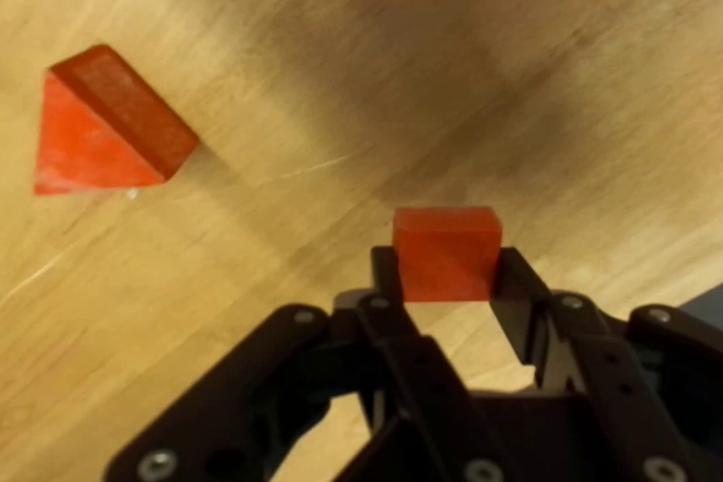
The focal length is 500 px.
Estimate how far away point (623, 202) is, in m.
0.215
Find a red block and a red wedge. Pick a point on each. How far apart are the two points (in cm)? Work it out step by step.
Red block: at (448, 264), depth ≈ 16.3 cm
Red wedge: at (112, 131), depth ≈ 15.4 cm
Gap in the image plane ≈ 11.3 cm
Depth gap = 16.3 − 15.4 = 0.9 cm
Distance = √(gap in the image plane² + depth gap²) = √(11.3² + 0.9²) = 11.3 cm
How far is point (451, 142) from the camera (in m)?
0.199
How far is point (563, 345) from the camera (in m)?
0.109
